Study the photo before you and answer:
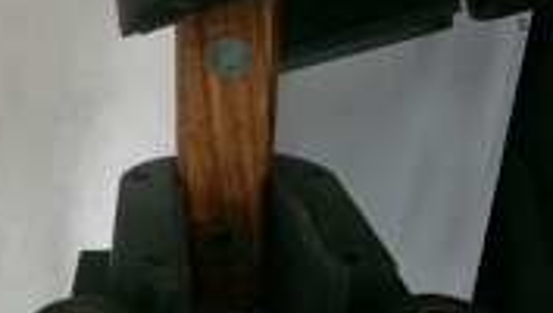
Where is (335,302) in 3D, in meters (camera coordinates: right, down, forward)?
(0.006, 0.015, 0.071)

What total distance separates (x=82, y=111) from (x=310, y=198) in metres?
0.088

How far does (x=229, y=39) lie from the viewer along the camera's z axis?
0.263 ft

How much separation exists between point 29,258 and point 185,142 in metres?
0.089

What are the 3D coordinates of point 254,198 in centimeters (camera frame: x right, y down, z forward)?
(-0.3, 0.5, 8.6)

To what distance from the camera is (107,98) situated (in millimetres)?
156

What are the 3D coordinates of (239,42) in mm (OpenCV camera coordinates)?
(-5, -13, 80)

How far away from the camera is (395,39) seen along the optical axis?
92 mm

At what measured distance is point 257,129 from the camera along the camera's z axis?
0.084 meters

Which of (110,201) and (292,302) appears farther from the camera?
(110,201)

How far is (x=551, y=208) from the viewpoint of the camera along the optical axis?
0.713 ft

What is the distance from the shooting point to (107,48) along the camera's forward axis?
0.511ft

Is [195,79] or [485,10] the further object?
[485,10]

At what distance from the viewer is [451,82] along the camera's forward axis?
0.176 meters

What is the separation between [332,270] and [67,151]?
10.1cm

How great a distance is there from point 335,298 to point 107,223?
0.098 m

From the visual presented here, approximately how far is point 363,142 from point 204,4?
0.354ft

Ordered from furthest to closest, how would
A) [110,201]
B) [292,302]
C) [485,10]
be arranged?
[110,201]
[485,10]
[292,302]

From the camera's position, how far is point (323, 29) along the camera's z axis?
9.0 centimetres

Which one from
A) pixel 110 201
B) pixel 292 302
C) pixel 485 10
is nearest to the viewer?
pixel 292 302

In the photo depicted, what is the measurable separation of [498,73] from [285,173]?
0.108 m

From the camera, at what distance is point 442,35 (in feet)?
0.575

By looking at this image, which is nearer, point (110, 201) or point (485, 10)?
point (485, 10)
